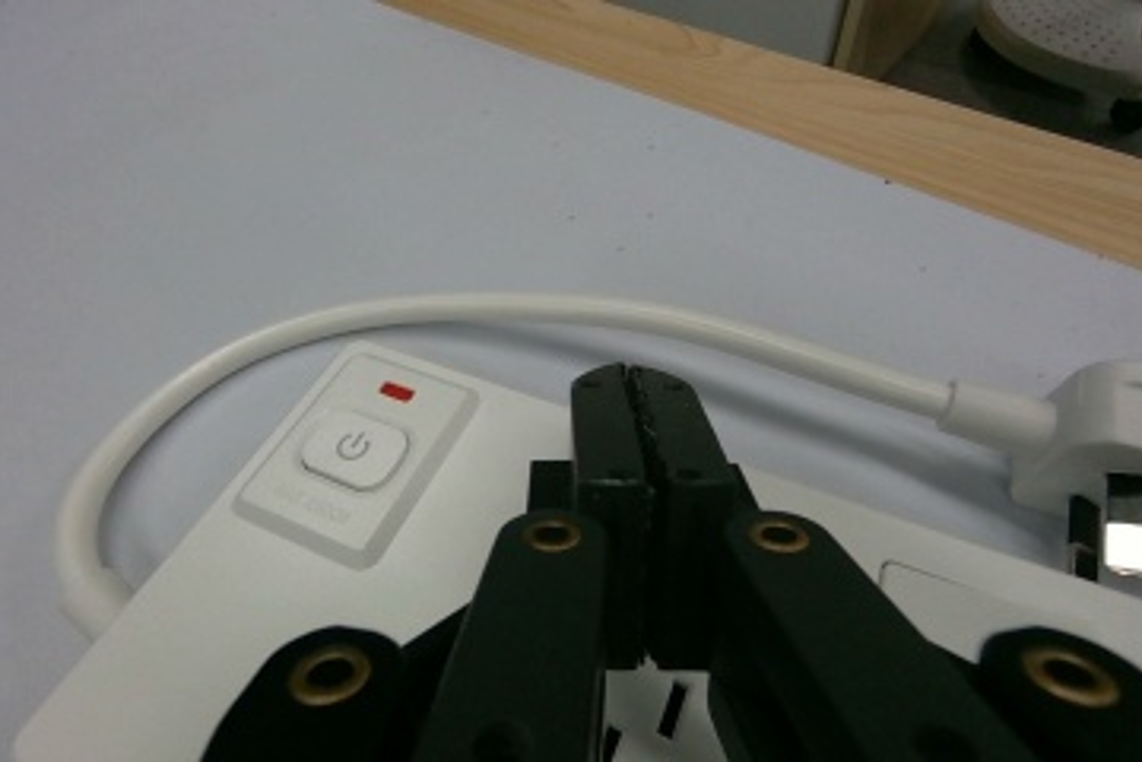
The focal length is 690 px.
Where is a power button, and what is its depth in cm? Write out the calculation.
Location: (356, 449)
Endpoints: (339, 483), (368, 416)
Apparent span = √((368 - 339)² + (483 - 416)²) = 73 px
True span ≈ 1.3 cm
Depth = focal length · true span / apparent span = 690 · 1.3 / 73 = 12.3 cm
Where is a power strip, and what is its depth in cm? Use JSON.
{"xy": [312, 554], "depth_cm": 11.0}
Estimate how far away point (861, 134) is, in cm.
25.9
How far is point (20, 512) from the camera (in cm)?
14.6
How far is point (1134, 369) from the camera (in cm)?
11.3
